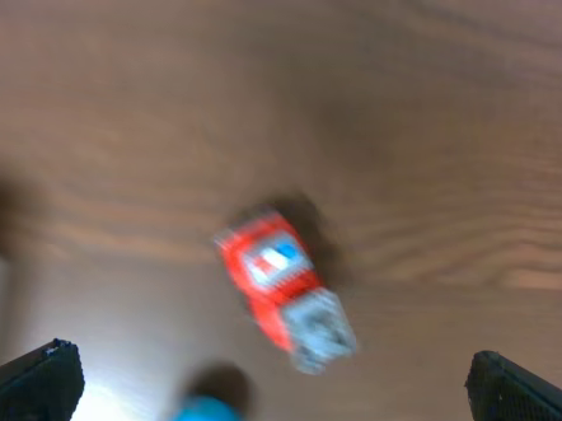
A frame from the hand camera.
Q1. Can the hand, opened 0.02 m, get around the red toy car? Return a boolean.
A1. False

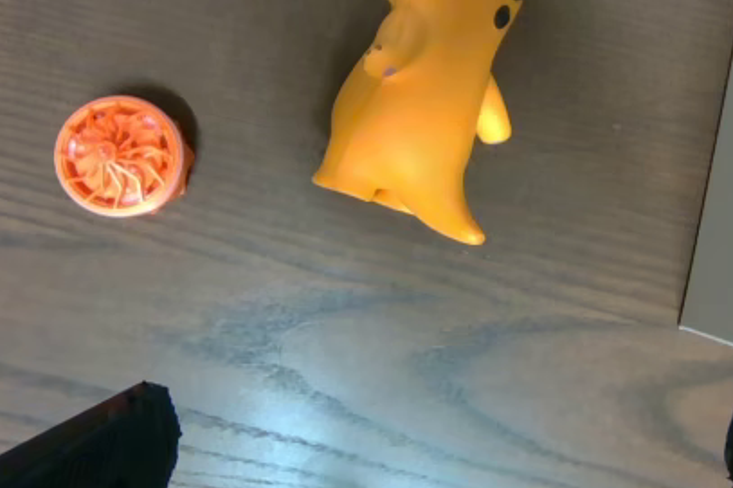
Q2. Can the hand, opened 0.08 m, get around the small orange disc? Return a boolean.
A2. True

